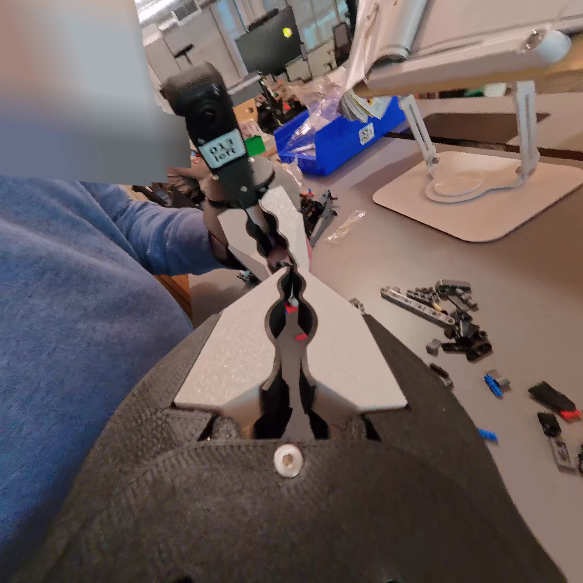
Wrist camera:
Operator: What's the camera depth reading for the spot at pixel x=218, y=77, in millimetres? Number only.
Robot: 180
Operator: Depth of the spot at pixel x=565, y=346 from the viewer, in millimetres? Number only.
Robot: 199
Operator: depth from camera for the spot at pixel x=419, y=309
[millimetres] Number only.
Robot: 262
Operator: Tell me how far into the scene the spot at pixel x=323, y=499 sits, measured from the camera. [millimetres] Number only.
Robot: 44
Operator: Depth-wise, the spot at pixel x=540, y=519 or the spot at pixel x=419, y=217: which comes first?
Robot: spot at pixel x=540, y=519
